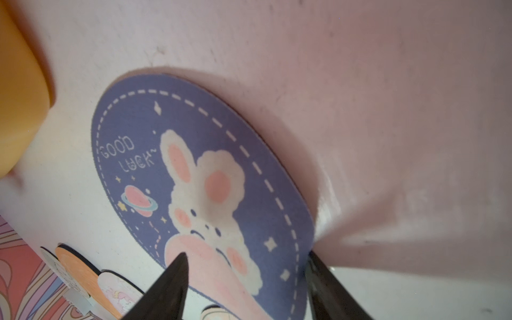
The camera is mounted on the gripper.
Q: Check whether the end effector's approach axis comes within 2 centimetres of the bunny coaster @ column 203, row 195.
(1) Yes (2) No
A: 2
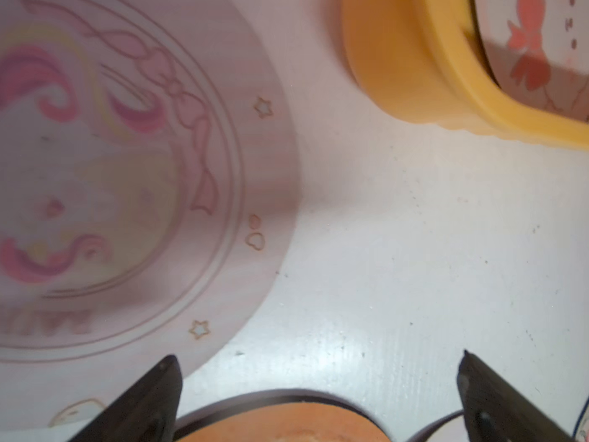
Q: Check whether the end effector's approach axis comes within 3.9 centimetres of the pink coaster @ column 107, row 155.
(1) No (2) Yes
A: 1
